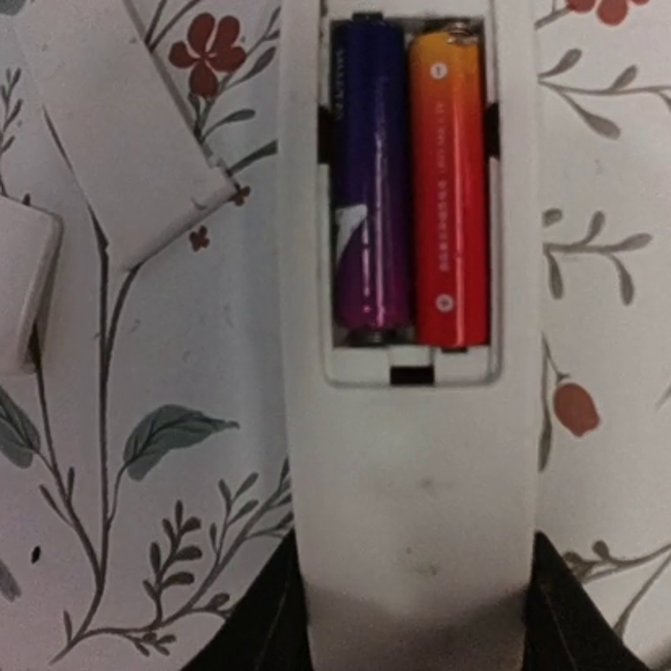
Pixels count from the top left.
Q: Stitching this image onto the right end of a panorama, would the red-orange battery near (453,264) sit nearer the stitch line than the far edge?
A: No
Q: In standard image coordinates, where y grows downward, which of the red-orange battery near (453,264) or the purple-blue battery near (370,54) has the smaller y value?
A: The purple-blue battery
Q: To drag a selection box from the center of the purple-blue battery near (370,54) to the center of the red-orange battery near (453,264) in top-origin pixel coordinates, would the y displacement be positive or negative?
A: Positive
